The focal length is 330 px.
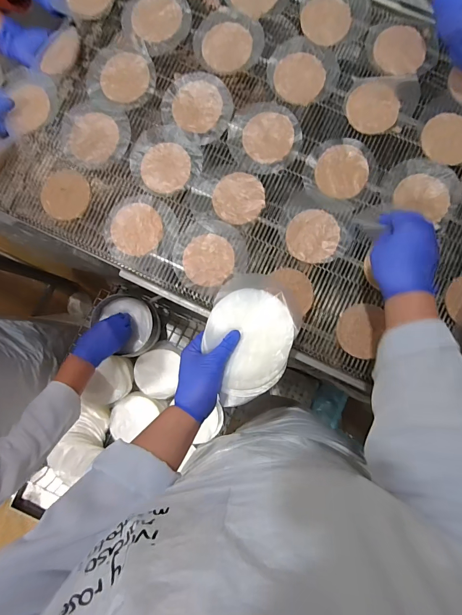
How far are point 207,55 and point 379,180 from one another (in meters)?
0.37

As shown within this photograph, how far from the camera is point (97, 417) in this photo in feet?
2.62

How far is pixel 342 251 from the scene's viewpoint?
0.54 m

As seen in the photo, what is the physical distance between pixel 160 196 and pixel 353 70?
0.40 metres

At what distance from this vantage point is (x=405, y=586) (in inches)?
6.57

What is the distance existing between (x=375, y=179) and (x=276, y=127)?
0.19 metres

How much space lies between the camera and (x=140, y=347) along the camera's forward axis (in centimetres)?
78.7

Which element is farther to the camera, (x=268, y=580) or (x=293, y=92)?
(x=293, y=92)

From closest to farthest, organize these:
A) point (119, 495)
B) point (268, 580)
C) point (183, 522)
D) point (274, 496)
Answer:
point (268, 580) < point (183, 522) < point (274, 496) < point (119, 495)

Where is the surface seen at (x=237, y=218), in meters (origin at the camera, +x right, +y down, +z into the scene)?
(0.012, -0.148, 0.550)

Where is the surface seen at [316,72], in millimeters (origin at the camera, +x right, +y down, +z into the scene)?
(147, -407, 570)

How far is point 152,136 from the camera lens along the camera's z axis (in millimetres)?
565

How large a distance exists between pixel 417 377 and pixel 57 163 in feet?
2.10

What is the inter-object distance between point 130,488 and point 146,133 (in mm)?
538

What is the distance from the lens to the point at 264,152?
0.56 meters

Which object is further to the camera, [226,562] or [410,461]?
[410,461]

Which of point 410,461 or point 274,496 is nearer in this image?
point 274,496

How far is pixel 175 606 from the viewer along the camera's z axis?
145mm

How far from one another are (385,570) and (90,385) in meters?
0.72

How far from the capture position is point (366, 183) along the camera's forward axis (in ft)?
1.81

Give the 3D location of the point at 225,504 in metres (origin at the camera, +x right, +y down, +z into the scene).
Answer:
(-0.004, 0.132, 0.221)

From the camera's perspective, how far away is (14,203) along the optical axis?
58.6 cm

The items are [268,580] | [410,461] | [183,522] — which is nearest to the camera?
[268,580]
